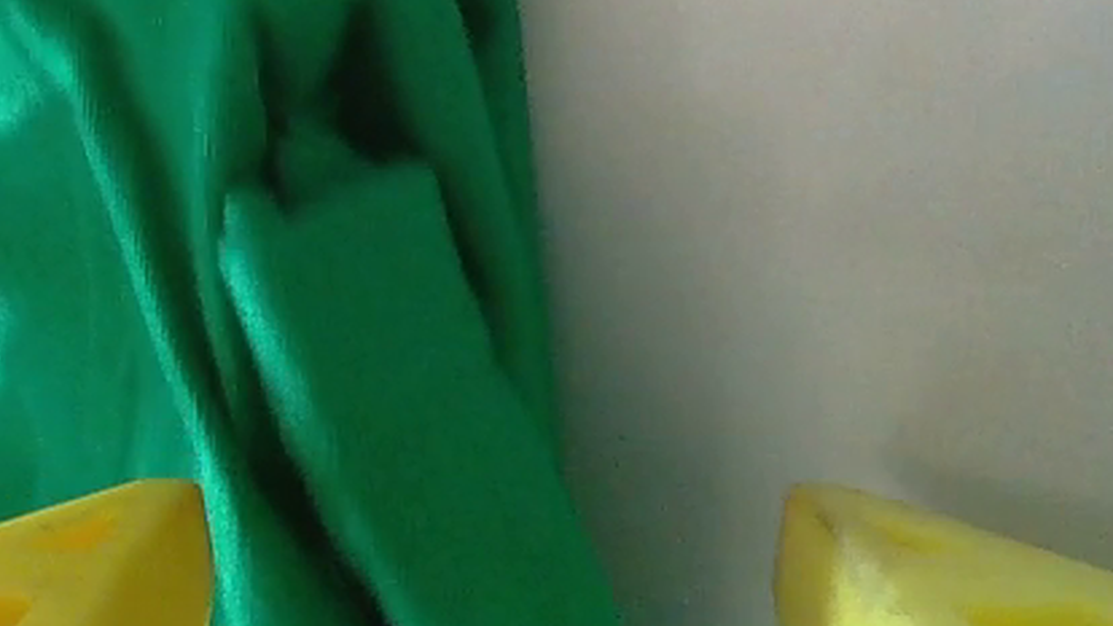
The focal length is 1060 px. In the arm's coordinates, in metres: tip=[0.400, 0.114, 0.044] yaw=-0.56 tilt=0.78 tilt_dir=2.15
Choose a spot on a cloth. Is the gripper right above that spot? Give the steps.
Cloth: pixel (146, 189)
Spot straight below the gripper: (560, 495)
Error right in the image ~ -0.037 m
Error up in the image ~ 0.027 m
Image right, in the arm's axes = (cos(yaw), sin(yaw)) = (cos(-0.56), sin(-0.56)) = (0.847, -0.531)
Image up, in the arm's axes = (-sin(yaw), cos(yaw)) = (0.531, 0.847)
Move = error right * image right + error up * image up = -0.037 * (0.847, -0.531) + 0.027 * (0.531, 0.847) = (-0.017, 0.043) m
New position = tip + move = (0.400, 0.114) + (-0.017, 0.043) = (0.383, 0.157) m
Distance to move = sqrt((-0.017)**2 + 0.043**2) = 0.046 m
Lined up (within 0.02 m)? 0.046 >= 0.02, so no
